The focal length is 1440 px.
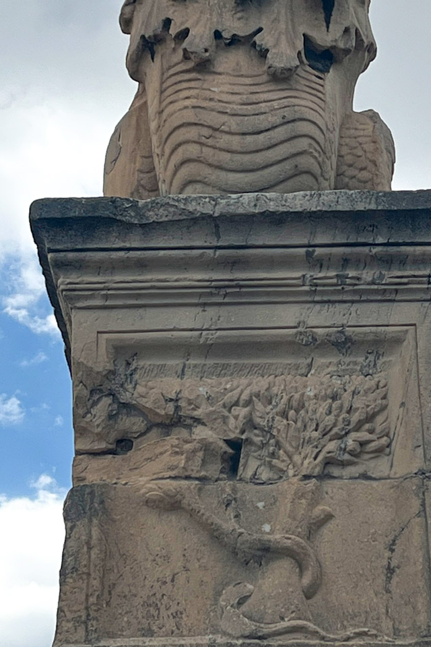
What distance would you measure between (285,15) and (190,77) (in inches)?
17.1

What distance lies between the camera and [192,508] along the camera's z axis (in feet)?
14.6

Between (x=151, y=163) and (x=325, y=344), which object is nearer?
(x=325, y=344)

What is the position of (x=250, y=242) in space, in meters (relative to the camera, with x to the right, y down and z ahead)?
(0.11, -0.26, 4.67)

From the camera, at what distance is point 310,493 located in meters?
4.44

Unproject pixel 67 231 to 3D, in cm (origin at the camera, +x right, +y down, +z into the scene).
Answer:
(-49, -30, 473)

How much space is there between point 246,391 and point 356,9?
176 cm

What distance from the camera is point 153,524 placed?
4491mm

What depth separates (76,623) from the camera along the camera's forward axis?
4365 mm

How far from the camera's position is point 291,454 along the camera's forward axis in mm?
4528

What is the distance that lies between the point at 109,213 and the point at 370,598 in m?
1.46

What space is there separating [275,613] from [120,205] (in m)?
1.39

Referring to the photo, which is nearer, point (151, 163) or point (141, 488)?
point (141, 488)

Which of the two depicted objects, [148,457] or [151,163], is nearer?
[148,457]

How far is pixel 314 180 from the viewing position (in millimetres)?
5068

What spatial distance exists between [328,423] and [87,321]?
86 cm

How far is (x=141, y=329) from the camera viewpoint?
15.5 ft

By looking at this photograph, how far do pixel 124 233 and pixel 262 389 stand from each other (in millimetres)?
683

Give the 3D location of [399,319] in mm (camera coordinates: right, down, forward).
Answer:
(595, -11, 4672)

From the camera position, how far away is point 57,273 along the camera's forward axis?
4.76 metres

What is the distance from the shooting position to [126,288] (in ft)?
15.5
